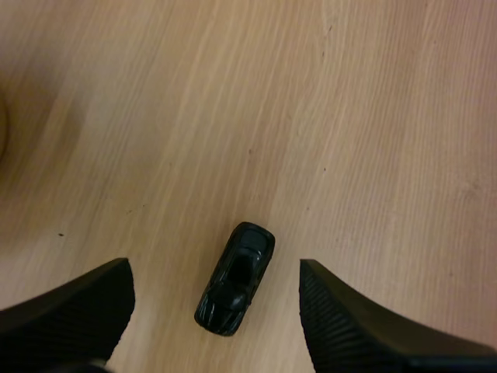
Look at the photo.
Teleop here, how wide is the small black toy car so I can set the jaws? Roughly is fine. Answer: About 27 mm
Length of the small black toy car? Roughly is fine. Answer: About 66 mm
depth from camera for the small black toy car
Roughly is fine. Answer: About 175 mm
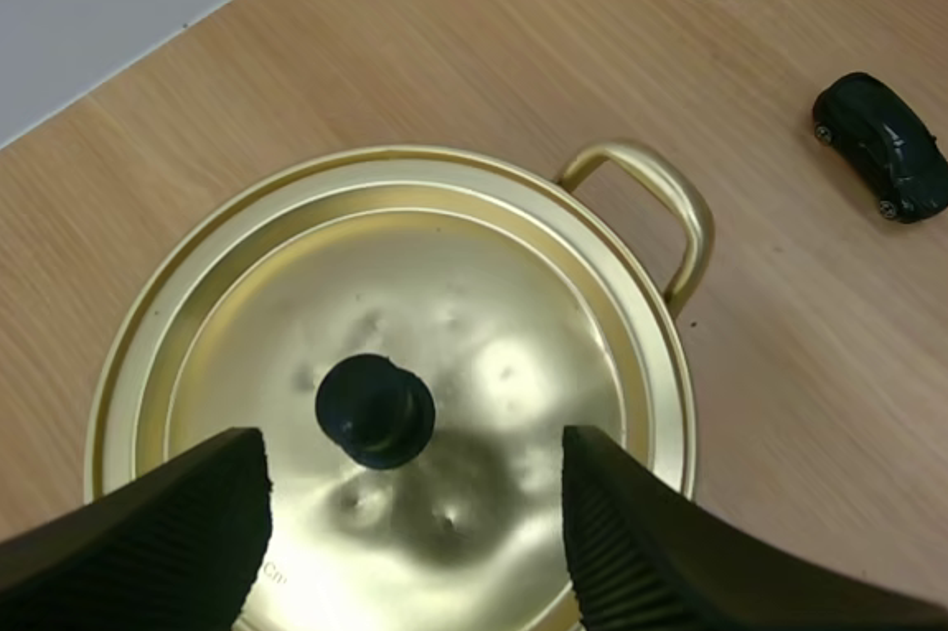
Length of the small black car? Roughly is fine. Answer: About 66 mm
depth from camera for the gold pot
Roughly is fine. Answer: About 197 mm
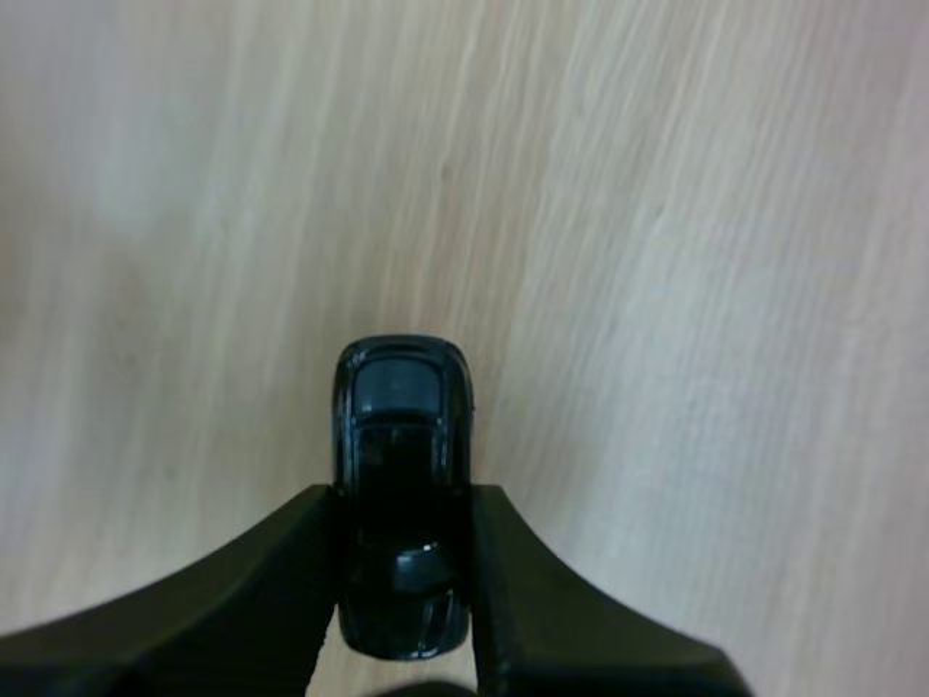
depth from camera for the small black toy car
Roughly is fine. Answer: About 110 mm
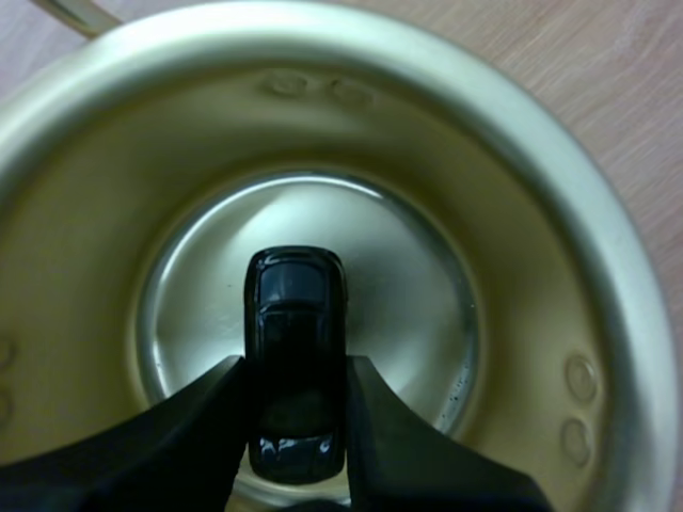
depth from camera for the small black car
Roughly is fine. Answer: About 109 mm
